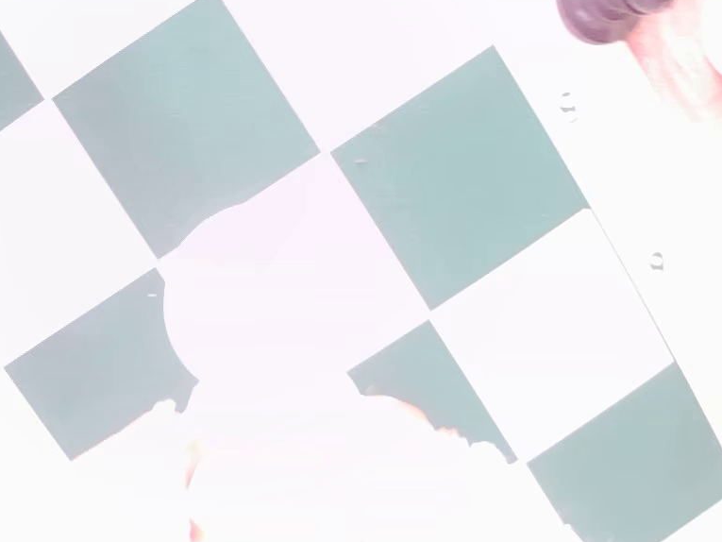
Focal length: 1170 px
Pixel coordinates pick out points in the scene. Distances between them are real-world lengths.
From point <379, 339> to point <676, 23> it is 0.086 metres.
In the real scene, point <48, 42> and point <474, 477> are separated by 0.119 metres, point to point.
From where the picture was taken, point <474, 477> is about 0.231 metres away.
